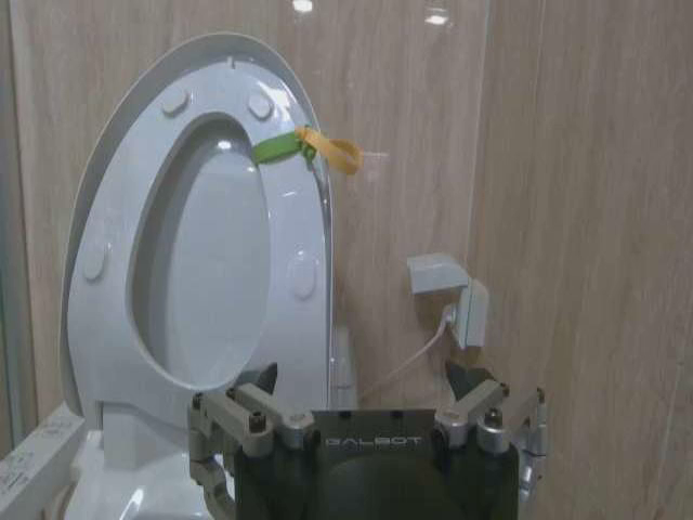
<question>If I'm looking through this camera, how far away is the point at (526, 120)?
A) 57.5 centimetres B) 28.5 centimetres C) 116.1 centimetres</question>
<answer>A</answer>
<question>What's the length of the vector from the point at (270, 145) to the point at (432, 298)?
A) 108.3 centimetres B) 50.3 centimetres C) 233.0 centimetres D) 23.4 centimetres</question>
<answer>B</answer>
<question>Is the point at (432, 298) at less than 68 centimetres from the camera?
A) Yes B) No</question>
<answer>B</answer>
